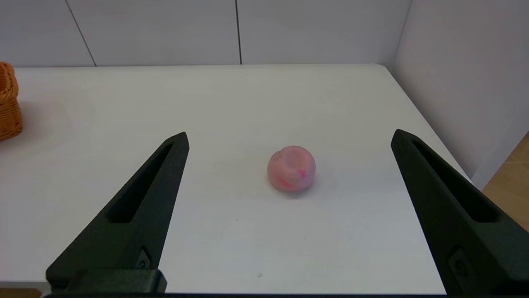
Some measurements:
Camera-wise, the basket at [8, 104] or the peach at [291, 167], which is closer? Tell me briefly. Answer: The peach is closer.
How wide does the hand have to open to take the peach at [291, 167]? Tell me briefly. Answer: Roughly 63 mm.
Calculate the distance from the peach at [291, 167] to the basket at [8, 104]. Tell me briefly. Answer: Estimated: 502 mm.
